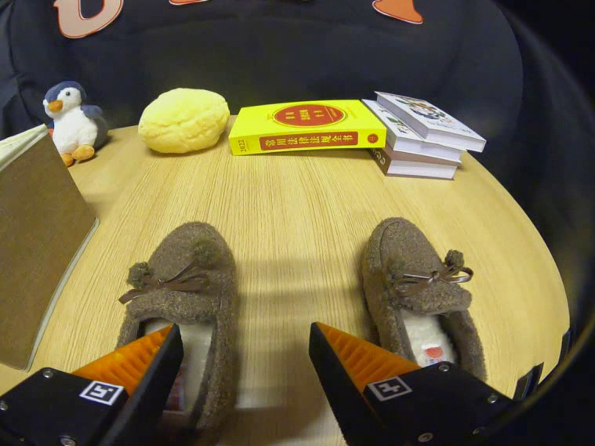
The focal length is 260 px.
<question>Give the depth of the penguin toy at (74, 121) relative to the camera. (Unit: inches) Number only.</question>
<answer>13.7</answer>
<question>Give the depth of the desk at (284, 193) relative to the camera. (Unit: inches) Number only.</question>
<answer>14.2</answer>
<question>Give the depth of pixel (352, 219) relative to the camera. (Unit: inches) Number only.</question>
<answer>12.9</answer>
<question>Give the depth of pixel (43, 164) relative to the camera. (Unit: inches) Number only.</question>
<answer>6.5</answer>
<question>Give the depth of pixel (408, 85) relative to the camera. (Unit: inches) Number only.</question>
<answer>23.0</answer>
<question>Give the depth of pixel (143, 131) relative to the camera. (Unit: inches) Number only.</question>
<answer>14.1</answer>
